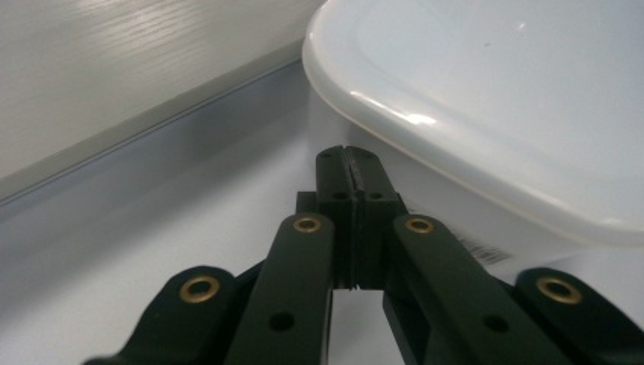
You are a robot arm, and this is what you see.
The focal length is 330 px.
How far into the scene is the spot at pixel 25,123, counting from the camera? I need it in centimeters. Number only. 12.6
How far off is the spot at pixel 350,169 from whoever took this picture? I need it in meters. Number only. 0.101
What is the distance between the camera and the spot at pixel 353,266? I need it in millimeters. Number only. 86
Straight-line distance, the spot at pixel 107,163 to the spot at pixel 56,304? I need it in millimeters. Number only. 57
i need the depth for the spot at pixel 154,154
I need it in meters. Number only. 0.143
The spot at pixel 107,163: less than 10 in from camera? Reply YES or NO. YES.
